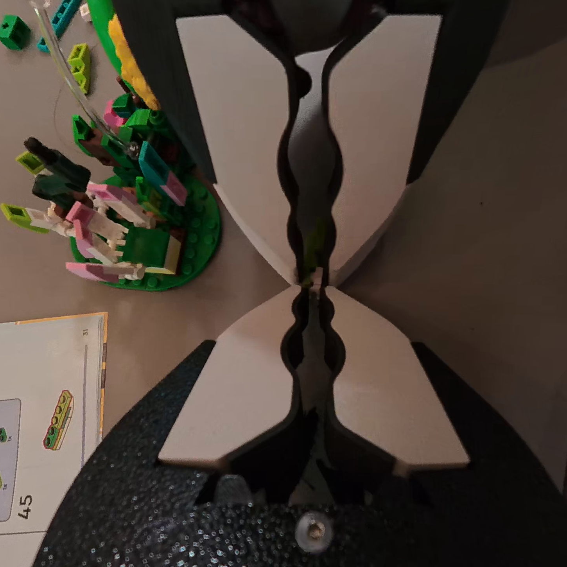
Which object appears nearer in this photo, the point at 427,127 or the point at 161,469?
the point at 161,469

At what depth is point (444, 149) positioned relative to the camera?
0.503ft

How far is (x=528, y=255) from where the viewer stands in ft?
0.432

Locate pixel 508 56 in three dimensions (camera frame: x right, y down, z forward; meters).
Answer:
(0.113, -0.112, 0.159)

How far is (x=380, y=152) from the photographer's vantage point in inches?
3.80

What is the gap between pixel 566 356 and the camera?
117mm

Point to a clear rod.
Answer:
(57,55)

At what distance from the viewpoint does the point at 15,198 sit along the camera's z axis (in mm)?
198

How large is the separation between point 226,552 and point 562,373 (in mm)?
142

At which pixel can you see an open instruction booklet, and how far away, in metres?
(17,405), 0.163 metres

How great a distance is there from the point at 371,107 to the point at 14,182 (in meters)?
0.209

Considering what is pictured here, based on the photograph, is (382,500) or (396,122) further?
(396,122)

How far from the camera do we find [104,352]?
16.1 cm

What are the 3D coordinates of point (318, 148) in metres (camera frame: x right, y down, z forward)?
(0.019, -0.068, 0.168)

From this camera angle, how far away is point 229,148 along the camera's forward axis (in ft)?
0.332

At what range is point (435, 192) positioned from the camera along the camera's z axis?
0.148 m

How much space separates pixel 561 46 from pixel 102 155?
227 mm

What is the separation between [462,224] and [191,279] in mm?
132

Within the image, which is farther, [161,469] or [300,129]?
[300,129]

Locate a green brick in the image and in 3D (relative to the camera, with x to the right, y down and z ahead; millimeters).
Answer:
(12, 31), at (-161, -149, 221)
